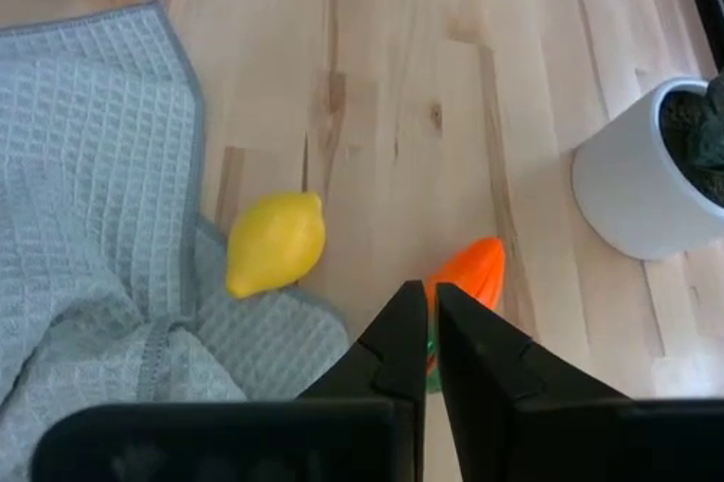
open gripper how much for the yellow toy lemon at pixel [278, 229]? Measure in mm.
43 millimeters
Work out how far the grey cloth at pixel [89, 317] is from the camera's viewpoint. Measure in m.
0.174 meters
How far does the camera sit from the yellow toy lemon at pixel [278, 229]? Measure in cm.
21.6 centimeters
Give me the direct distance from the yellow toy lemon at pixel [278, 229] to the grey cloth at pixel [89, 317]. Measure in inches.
3.2 inches
